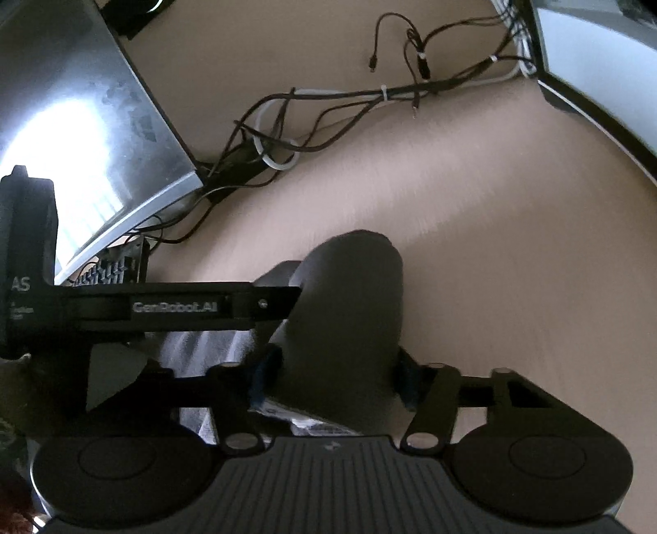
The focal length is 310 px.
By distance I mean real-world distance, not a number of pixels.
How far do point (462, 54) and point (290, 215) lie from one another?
0.31 meters

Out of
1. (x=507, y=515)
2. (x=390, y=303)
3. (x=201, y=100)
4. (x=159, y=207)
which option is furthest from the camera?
(x=201, y=100)

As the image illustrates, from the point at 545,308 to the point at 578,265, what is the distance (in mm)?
42

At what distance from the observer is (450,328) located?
0.18 m

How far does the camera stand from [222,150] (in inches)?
15.69

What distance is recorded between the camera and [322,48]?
0.30m

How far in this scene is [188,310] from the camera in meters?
0.12

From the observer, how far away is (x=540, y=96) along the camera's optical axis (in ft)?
0.87

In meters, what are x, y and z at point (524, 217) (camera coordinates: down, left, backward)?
(-0.047, -0.143, -0.196)

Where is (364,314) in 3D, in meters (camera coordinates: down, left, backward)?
(0.015, -0.013, -0.133)

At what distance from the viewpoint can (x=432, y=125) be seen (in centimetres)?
31.1

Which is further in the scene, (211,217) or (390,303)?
(211,217)

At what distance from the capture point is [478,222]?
0.700 ft

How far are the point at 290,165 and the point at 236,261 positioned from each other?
0.480ft

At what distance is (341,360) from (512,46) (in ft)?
1.42

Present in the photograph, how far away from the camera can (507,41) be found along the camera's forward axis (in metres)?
0.26

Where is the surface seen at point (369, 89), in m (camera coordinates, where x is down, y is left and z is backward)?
(-0.248, -0.046, -0.346)

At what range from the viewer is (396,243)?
238 millimetres

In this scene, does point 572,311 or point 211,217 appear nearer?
point 572,311

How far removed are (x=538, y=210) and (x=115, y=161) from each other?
367mm

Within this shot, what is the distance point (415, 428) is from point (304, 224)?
0.862 ft

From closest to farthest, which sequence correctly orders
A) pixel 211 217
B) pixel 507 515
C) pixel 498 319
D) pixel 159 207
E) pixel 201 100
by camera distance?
1. pixel 507 515
2. pixel 498 319
3. pixel 159 207
4. pixel 201 100
5. pixel 211 217
